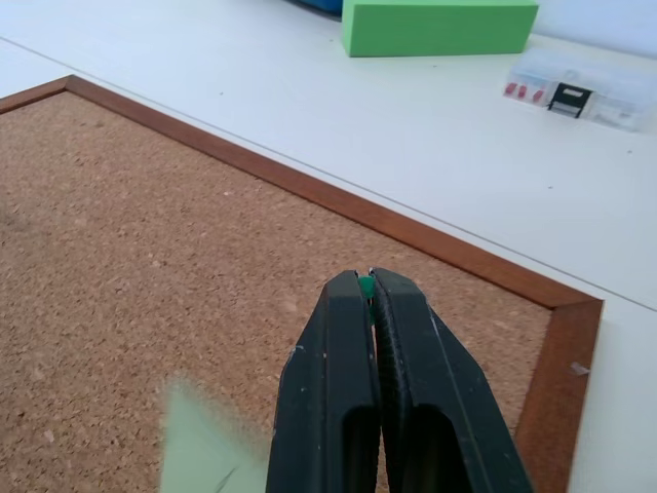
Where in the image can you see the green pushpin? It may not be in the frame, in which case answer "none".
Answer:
(365, 286)
